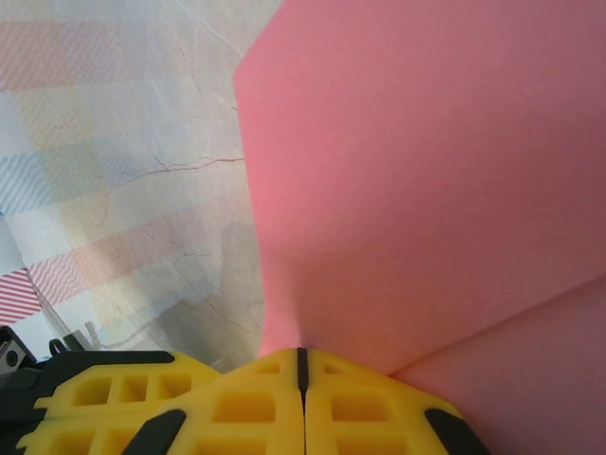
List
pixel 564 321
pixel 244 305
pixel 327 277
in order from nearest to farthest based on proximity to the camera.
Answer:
pixel 564 321 < pixel 327 277 < pixel 244 305

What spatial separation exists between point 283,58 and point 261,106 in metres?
0.011

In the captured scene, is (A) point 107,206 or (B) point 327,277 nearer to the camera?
(B) point 327,277

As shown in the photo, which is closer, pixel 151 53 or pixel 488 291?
pixel 488 291

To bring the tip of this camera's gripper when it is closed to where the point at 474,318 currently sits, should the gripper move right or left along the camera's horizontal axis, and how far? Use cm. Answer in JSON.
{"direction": "right", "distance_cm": 2.6}

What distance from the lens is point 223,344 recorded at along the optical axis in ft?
0.431

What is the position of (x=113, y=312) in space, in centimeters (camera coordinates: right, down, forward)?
(-12.2, 5.5, 24.3)

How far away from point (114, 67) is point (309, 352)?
0.332ft

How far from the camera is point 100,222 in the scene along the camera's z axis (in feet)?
0.605

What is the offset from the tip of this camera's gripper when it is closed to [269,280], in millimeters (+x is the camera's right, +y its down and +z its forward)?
(-9, -22, 1)

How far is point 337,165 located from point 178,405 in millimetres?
50

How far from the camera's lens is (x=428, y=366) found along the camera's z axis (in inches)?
2.65

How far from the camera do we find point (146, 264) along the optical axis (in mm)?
159

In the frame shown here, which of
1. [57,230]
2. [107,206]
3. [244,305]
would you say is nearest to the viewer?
[244,305]

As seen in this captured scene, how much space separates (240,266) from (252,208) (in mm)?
22

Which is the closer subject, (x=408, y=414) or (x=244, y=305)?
(x=408, y=414)

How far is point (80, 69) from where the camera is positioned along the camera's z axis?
5.19 inches

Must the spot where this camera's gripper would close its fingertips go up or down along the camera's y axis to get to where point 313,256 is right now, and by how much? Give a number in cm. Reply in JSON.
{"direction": "up", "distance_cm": 2.9}

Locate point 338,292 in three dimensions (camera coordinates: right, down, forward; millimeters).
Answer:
(8, 13, 77)

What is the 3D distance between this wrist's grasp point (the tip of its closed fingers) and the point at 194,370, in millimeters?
50

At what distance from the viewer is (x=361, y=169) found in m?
0.062

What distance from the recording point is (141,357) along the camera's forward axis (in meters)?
0.128

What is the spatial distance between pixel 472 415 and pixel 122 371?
0.106 meters

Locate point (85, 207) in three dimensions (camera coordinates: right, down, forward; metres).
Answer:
(-0.112, -0.012, 0.195)

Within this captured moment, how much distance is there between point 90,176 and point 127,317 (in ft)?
0.299

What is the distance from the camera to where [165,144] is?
4.23 inches

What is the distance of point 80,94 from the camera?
0.463 feet
